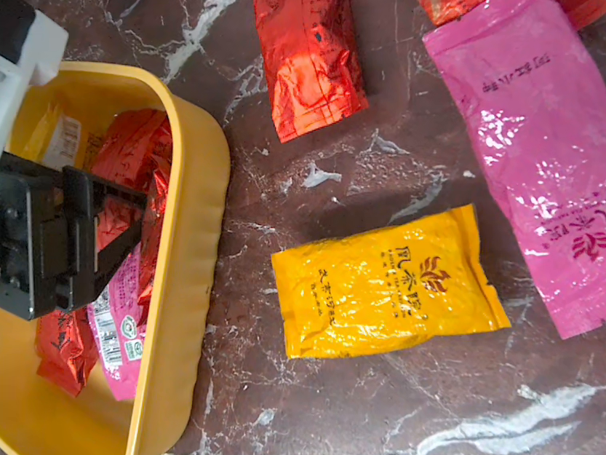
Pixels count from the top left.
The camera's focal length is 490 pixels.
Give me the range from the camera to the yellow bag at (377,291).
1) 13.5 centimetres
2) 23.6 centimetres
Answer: 2
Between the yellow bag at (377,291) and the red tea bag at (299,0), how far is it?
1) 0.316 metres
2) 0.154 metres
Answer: 2
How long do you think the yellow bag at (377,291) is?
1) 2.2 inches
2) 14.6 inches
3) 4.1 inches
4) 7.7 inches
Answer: 3
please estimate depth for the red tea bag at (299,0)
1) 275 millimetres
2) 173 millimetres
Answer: 1
